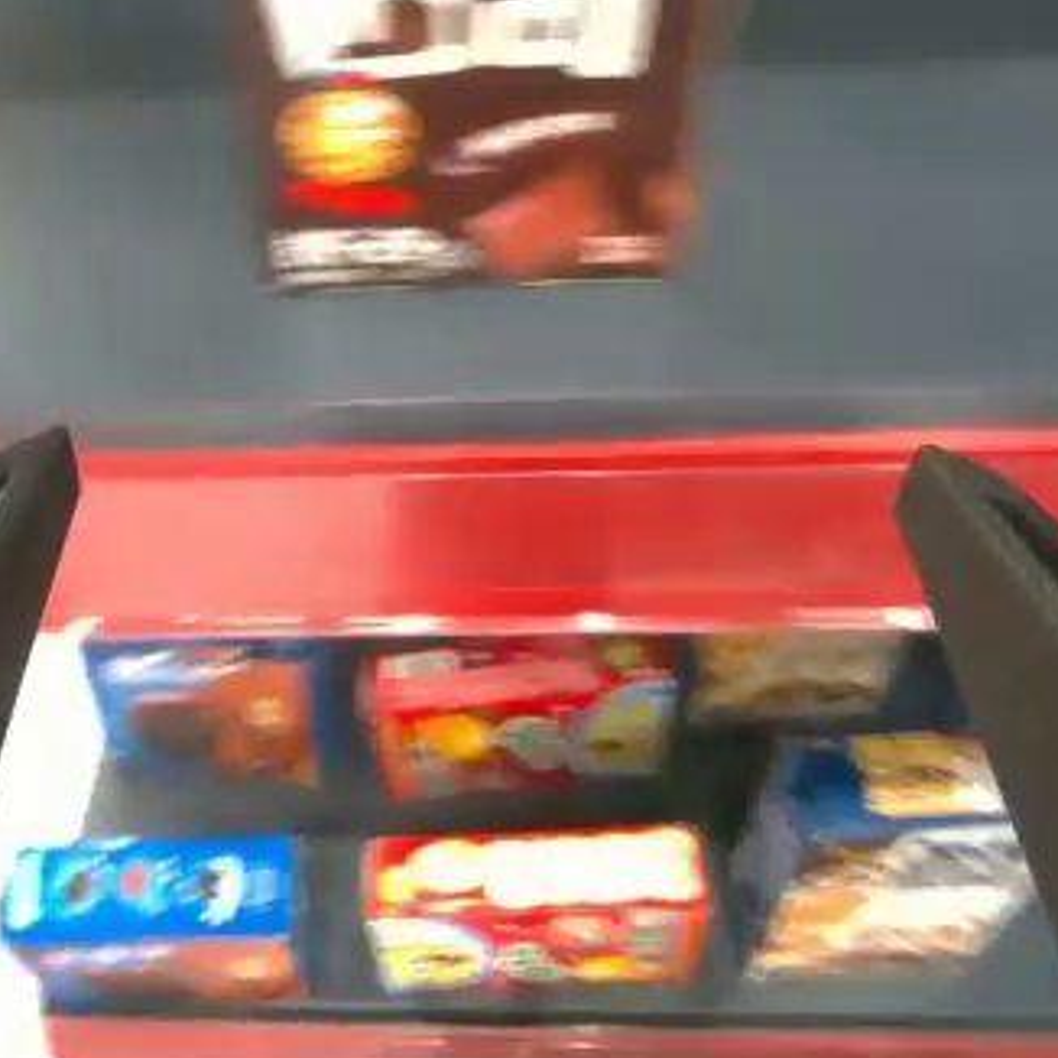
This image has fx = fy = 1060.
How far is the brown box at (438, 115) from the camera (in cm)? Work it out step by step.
Actual size ≈ 8.4 cm
Edge pixels: (251, 115), (686, 115)
Size in the image = 686 − 251 = 435 px
Distance = focal length × actual size / size in the image = 1060 × 8.4 / 435 = 20.5 cm
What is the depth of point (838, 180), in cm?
25.2
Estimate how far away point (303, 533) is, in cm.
21.6
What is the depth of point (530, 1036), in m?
0.498
